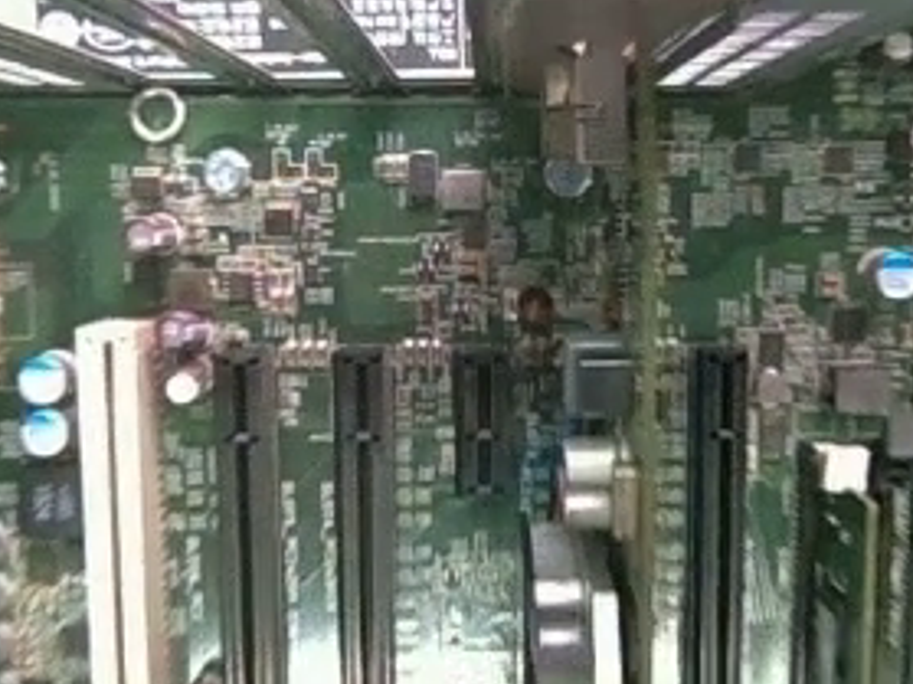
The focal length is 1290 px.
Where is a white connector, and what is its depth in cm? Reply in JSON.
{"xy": [119, 351], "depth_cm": 20.9}
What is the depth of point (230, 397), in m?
0.219
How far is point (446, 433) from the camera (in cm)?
22.7
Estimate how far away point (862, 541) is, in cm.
20.5
